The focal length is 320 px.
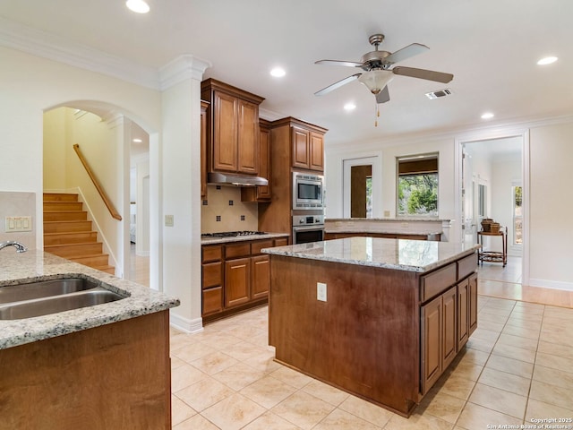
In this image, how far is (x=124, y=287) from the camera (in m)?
1.21

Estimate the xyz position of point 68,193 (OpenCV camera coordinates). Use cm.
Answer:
(-374, -36, 552)

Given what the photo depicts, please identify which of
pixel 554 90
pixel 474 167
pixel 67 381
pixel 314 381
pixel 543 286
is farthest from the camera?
pixel 474 167

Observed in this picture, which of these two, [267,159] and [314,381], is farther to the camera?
[267,159]

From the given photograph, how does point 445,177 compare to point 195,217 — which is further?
point 445,177

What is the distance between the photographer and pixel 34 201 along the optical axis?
261 centimetres

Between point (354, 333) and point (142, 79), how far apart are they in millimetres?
3069

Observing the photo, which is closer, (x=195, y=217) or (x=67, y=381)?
(x=67, y=381)

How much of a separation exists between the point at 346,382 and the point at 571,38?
324cm

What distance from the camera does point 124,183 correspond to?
454 centimetres

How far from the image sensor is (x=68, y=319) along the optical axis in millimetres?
869

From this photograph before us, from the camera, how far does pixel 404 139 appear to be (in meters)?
6.05

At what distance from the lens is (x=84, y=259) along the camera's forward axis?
4.55m

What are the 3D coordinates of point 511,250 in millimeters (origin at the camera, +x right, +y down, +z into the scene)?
(5821, 914, 8312)

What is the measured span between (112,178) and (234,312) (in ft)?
9.32

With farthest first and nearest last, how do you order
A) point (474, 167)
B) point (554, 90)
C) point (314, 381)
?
point (474, 167) → point (554, 90) → point (314, 381)

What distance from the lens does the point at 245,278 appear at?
12.0 ft

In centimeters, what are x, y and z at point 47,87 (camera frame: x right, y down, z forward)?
(-199, -106, 267)

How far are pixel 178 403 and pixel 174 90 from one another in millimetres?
2768

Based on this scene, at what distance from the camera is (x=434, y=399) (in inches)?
79.2

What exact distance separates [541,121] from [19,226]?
21.3 feet

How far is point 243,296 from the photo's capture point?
3.63 meters

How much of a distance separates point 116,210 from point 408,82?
13.8 ft
